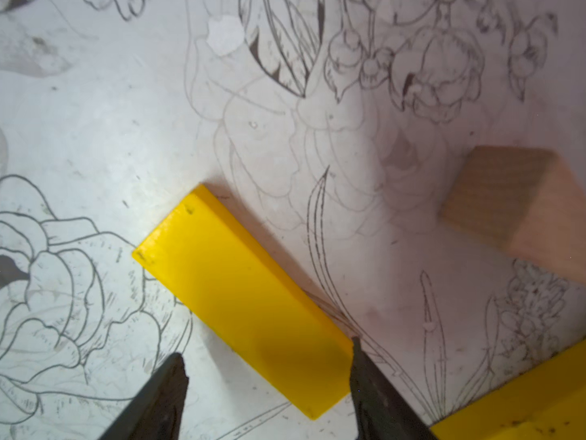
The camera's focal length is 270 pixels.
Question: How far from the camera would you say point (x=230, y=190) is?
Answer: Somewhere near 9.7 cm.

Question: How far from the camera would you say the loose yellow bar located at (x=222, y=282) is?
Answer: Somewhere near 8.9 cm.

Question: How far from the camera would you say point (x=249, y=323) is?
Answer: Somewhere near 9.4 cm.

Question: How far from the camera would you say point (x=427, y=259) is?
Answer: Somewhere near 11.4 cm.

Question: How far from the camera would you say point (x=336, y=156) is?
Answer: Somewhere near 9.9 cm.

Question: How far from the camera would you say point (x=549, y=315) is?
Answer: Somewhere near 12.9 cm.

